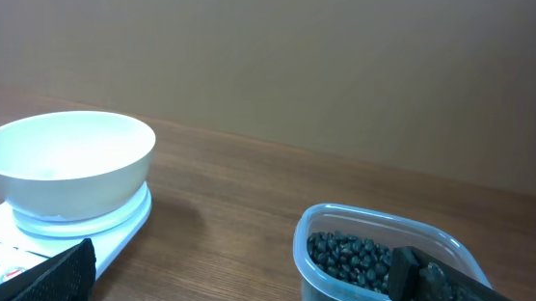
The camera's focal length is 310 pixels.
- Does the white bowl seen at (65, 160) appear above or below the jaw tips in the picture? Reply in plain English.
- The white bowl seen at (65, 160) appears above the jaw tips in the picture.
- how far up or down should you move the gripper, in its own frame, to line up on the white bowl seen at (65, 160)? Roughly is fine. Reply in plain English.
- The up/down move of the end effector in its own frame that lines it up with the white bowl seen at (65, 160) is 11 cm down.
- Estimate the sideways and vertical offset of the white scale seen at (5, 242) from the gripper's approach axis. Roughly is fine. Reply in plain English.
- The in-plane displacement from the gripper axis to the white scale seen at (5, 242) amounts to 23 cm to the left and 14 cm down.
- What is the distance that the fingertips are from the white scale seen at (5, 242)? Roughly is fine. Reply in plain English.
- From the fingertips, the distance to the white scale seen at (5, 242) comes to 31 cm.
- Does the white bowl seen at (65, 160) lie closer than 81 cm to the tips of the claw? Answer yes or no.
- yes
